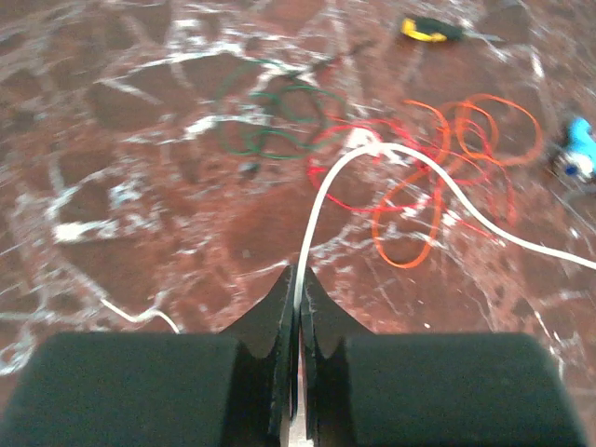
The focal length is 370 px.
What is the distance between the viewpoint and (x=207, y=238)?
34.1cm

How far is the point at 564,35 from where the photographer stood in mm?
505

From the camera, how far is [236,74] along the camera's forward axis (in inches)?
15.04

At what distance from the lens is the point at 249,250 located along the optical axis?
0.35 metres

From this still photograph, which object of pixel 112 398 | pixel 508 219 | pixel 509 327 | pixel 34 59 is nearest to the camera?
pixel 112 398

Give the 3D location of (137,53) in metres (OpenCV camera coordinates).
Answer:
(-0.163, -0.172, 0.363)

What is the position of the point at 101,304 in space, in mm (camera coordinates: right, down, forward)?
(-170, 69, 310)

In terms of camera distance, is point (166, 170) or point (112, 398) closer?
point (112, 398)

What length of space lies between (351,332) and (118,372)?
5.9cm

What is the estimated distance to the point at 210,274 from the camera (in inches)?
13.20

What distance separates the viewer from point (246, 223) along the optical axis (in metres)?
0.35

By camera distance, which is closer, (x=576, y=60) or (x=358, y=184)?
(x=358, y=184)

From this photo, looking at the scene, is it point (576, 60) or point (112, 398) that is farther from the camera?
point (576, 60)

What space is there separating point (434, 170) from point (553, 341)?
0.757 ft

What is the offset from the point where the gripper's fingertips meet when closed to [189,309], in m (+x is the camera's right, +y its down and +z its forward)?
(-0.092, 0.058, 0.175)

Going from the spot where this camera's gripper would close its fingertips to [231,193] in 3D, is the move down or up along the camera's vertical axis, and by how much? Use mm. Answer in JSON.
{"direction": "up", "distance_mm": 49}

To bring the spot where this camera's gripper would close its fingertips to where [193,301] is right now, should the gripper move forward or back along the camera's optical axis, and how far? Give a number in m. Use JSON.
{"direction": "forward", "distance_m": 0.178}

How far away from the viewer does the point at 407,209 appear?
0.39 metres

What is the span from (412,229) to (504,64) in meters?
0.27

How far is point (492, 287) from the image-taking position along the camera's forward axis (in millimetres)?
398

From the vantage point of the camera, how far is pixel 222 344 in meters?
0.03

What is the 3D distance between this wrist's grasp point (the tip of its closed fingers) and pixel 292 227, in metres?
0.21

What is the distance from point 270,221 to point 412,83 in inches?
9.52

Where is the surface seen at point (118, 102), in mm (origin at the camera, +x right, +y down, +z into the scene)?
(-174, -118, 349)

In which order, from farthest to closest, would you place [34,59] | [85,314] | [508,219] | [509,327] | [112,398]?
[508,219], [509,327], [34,59], [85,314], [112,398]

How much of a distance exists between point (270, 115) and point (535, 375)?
1.232 feet

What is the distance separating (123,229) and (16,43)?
205 millimetres
